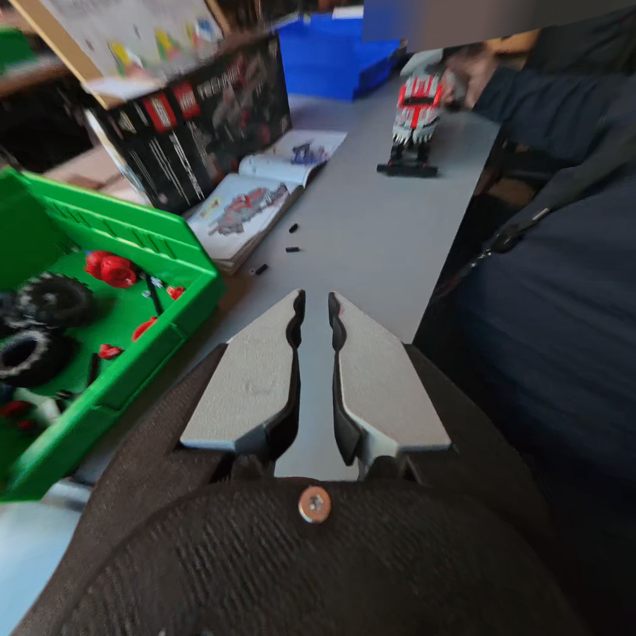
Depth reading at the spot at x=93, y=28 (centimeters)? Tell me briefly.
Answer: About 36.9 cm from the camera.
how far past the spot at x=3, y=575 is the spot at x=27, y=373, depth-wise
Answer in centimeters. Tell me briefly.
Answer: Roughly 6.9 cm farther from the camera.
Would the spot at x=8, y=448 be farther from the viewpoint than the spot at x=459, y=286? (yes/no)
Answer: no
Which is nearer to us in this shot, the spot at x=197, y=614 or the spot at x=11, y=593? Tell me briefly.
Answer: Pretty sure it's the spot at x=197, y=614.
